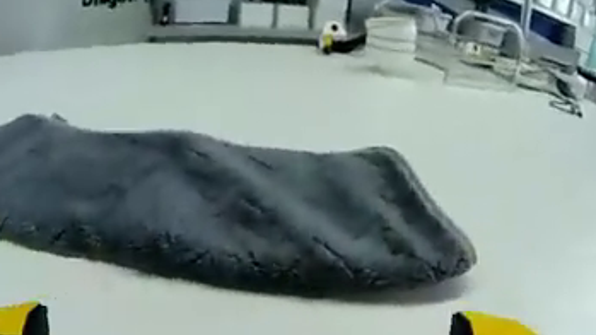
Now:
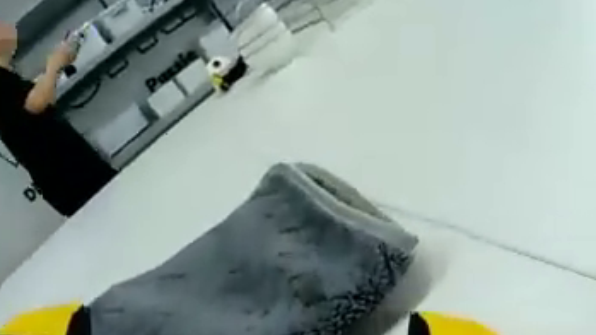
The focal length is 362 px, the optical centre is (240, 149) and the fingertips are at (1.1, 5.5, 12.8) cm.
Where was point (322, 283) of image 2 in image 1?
[412, 245]
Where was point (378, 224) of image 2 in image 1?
[459, 235]
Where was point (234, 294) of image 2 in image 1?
[328, 211]
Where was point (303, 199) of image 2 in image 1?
[406, 184]
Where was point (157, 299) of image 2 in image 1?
[248, 170]
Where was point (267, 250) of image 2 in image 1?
[368, 197]
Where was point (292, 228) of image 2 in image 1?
[385, 197]
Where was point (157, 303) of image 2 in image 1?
[249, 173]
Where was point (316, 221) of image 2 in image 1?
[415, 205]
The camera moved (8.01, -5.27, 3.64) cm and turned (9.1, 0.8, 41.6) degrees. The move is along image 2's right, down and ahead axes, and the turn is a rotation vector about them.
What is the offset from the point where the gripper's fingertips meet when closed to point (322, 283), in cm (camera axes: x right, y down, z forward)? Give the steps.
Same point in image 1: (412, 245)
Lens distortion: too large to triangulate
Depth by eye ≈ 14.2 cm
Right of the camera ≈ 3.4 cm
Down from the camera ≈ 5.6 cm
Offset = (right, down, depth) - fingertips = (3.4, 5.6, 14.2) - (1.1, 5.5, 12.8) = (2.3, 0.1, 1.4) cm
Between the fingers? maybe
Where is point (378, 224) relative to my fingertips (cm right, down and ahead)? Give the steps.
Same point in image 1: (459, 235)
Lens distortion: too large to triangulate
Depth by eye ≈ 14.1 cm
Right of the camera ≈ 5.7 cm
Down from the camera ≈ 3.1 cm
Offset = (right, down, depth) - fingertips = (5.7, 3.1, 14.1) - (1.1, 5.5, 12.8) = (4.6, -2.4, 1.3) cm
Between the fingers? no
